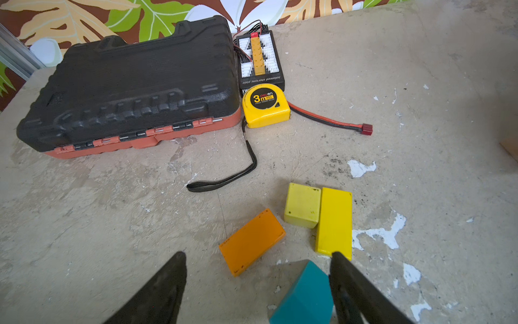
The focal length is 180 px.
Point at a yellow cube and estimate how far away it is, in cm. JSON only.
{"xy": [303, 204], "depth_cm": 16.3}
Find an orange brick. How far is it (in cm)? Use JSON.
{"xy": [252, 242], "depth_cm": 16.7}
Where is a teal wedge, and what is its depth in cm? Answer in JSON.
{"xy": [305, 294], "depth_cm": 13.7}
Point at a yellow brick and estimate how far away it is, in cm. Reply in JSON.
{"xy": [334, 220], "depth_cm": 16.7}
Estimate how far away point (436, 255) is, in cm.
15.9
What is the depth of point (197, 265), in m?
0.18
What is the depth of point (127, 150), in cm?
25.5
